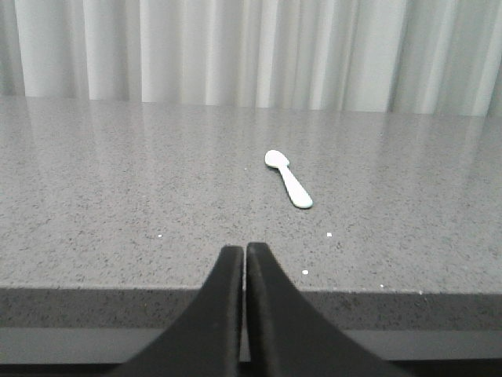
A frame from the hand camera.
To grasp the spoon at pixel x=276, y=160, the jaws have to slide right.
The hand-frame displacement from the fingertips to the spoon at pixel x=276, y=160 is 5.3 cm to the right, 10.9 cm down and 39.4 cm forward.
